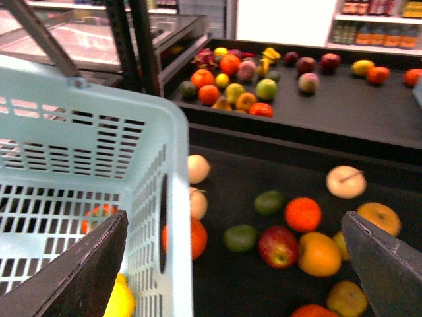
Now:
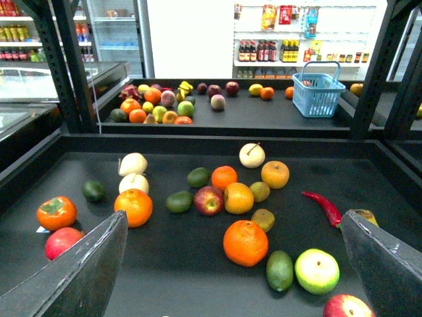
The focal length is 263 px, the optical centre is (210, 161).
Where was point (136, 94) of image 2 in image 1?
[211, 62]
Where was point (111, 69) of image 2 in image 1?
[188, 27]
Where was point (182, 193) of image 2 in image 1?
[245, 228]
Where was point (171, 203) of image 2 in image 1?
[229, 238]
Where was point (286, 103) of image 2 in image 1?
[403, 93]
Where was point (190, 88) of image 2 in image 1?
[276, 57]
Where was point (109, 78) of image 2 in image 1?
[185, 36]
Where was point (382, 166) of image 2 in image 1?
out of view
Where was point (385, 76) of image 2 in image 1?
out of view
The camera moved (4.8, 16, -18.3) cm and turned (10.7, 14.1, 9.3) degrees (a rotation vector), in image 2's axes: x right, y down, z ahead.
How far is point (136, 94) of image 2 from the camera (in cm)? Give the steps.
In image 1: (211, 62)
Lens distortion: small
With the camera's turn undone = (211, 62) rotated by (-10.7, -14.1, -9.3) degrees = (135, 119)
Shift in y = 119 − 94 = 25 px
Pixels from centre = 119 − 161 = -42 px
Depth = (focal length × move down − pixels from centre × move ahead) / shift = (263 × 16 − (-42) × (-18.3)) / 25 = (4208 − 768.6) / 25 = 3439.4 / 25 = 137.6 cm
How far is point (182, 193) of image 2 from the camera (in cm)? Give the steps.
In image 1: (245, 228)
Lens distortion: small
With the camera's turn undone = (245, 228) rotated by (-10.7, -14.1, -9.3) degrees = (195, 281)
Shift in y = 281 − 193 = 88 px
Pixels from centre = 281 − 161 = 120 px
Depth = (focal length × move down − pixels from centre × move ahead) / shift = (263 × 16 − 120 × (-18.3)) / 88 = (4208 − (-2196)) / 88 = 6404 / 88 = 72.8 cm
